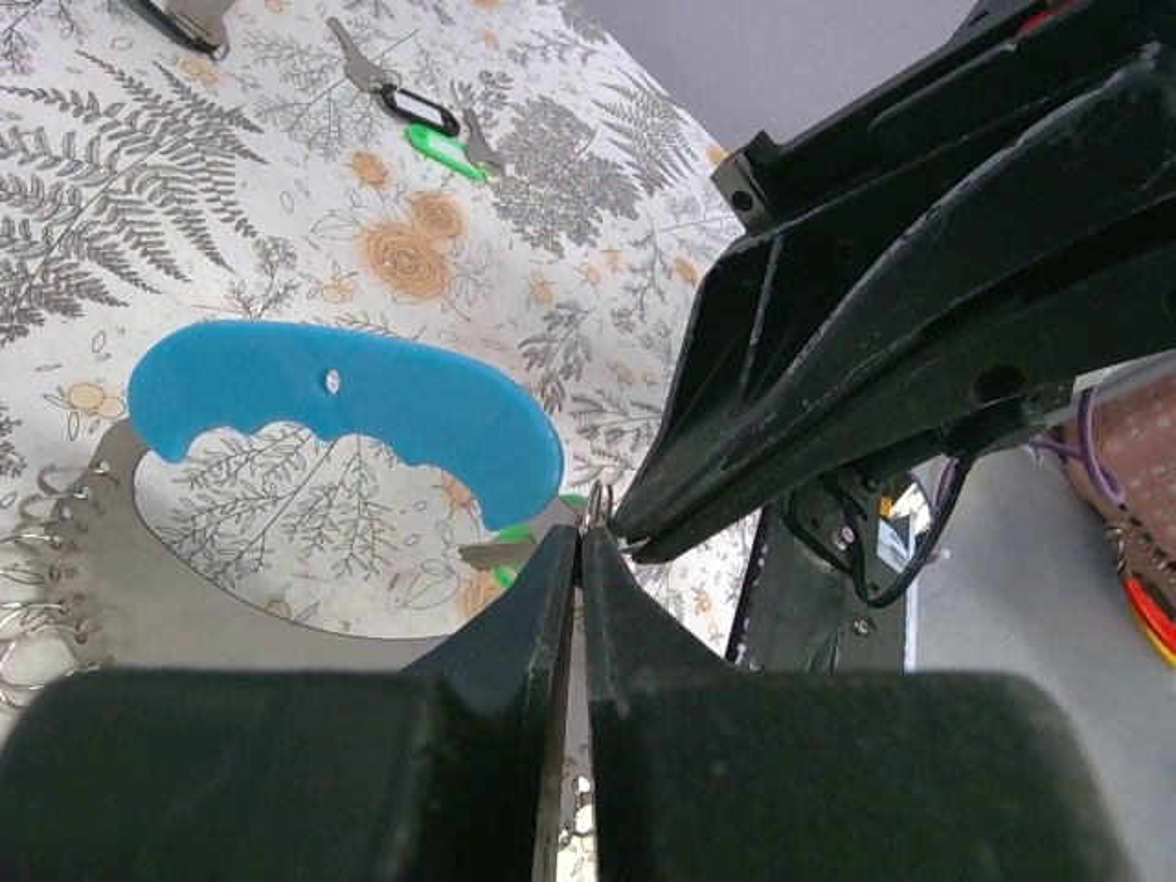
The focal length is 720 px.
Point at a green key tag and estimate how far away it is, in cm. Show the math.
Position in the image: (430, 142)
Edge pixels: (407, 128), (484, 171)
Apparent span = √((484 − 407)² + (171 − 128)²) = 88 px
True span ≈ 4.6 cm
Distance = focal length × true span / apparent span = 720 × 4.6 / 88 = 37.6 cm
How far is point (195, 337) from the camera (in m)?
0.164
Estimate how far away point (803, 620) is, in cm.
38.4
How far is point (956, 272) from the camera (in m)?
0.127
